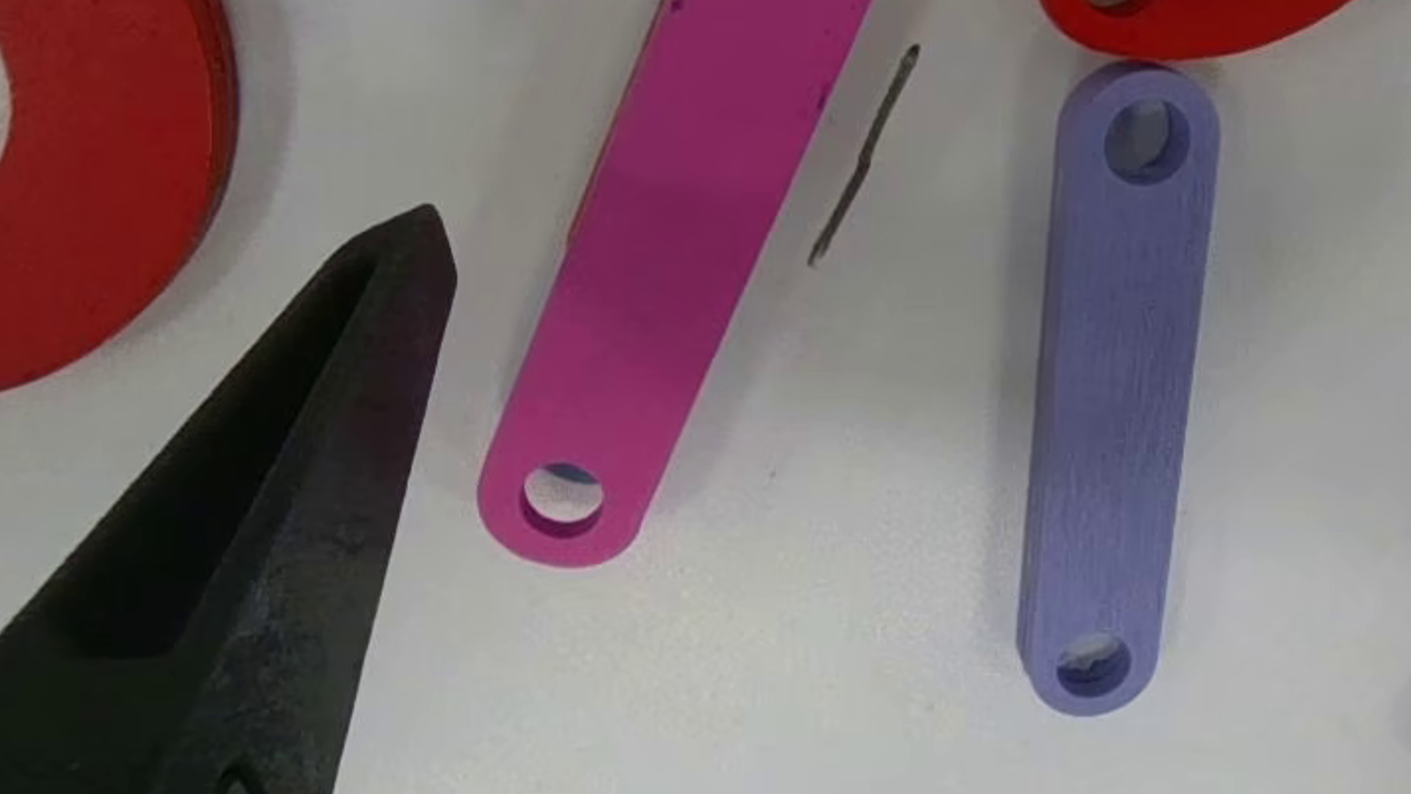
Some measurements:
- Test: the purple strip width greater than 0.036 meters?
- No.
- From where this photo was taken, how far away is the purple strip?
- Around 0.158 meters.
